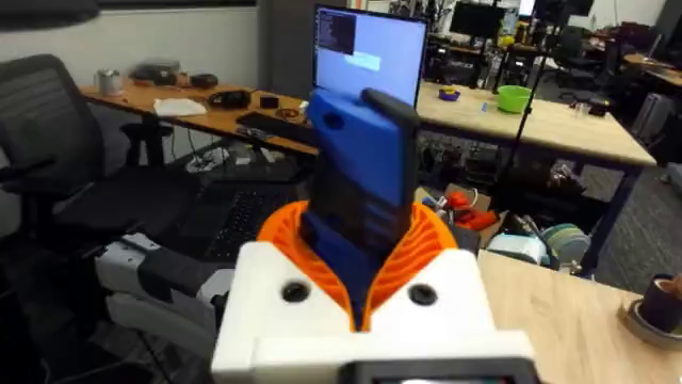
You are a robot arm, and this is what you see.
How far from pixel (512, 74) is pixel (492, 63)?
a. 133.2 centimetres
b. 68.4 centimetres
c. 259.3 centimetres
c

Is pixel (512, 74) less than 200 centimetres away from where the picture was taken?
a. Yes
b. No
b

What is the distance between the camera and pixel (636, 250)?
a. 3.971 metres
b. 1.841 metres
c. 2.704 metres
c

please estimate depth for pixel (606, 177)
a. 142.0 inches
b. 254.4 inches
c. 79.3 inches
a

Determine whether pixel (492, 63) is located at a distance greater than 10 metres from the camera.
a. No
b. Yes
a

